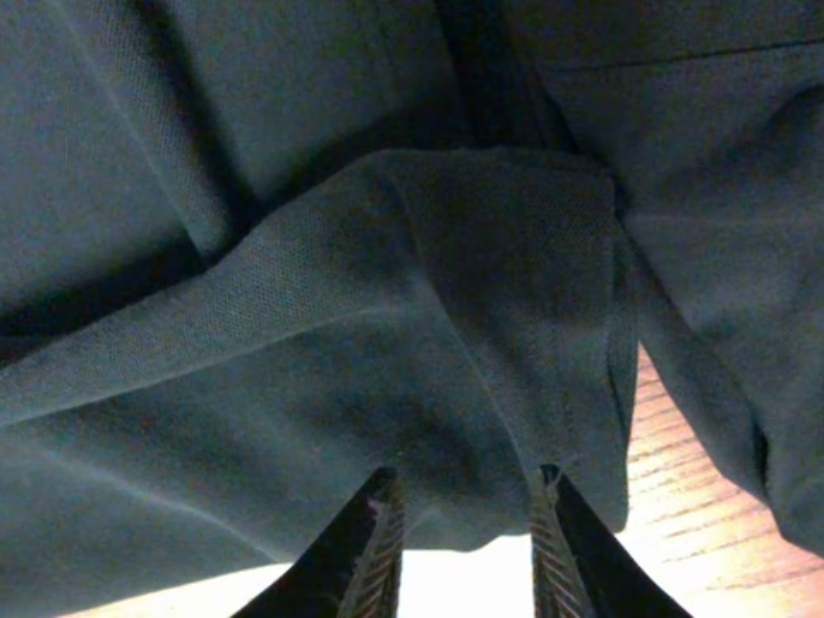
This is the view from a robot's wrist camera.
**Question:** What left/right and up/down correction puts the black fabric at 811,153 dead ahead of the jaws? [cm]
**Answer:** right 7.0 cm / up 5.3 cm

**Question:** Would a 2 cm advance of the TCP along its approach vector fall short of the black fabric at 811,153? True or false?
**Answer:** true

